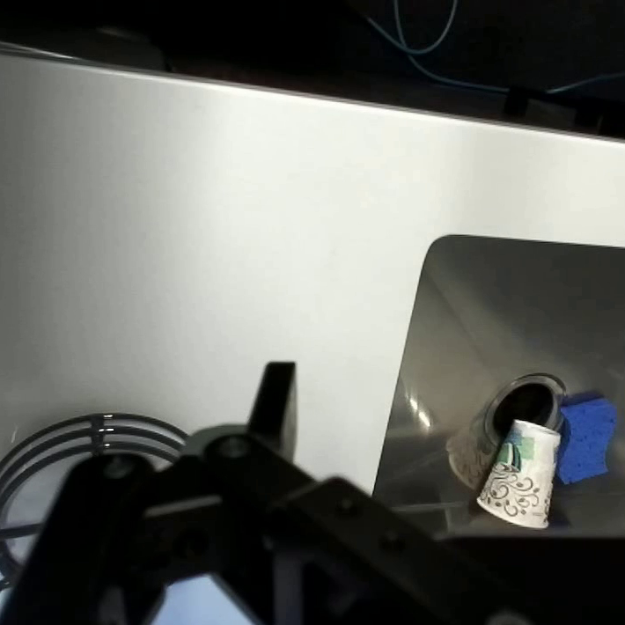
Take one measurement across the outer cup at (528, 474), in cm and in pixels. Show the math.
Real size ≈ 7.6 cm
Edges: (495, 462), (551, 483)
Apparent size = √((551 - 495)² + (483 - 462)²) = 60 px
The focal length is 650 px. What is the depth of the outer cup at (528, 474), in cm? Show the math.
Distance = focal length · real size / apparent size = 650 · 7.6 / 60 = 82.3 cm
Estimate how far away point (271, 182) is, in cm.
41.5
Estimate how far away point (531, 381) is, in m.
0.76
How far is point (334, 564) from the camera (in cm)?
8.4
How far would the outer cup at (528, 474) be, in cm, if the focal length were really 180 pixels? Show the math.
Distance = focal length · real size / apparent size = 180 · 7.6 / 60 = 22.8 cm
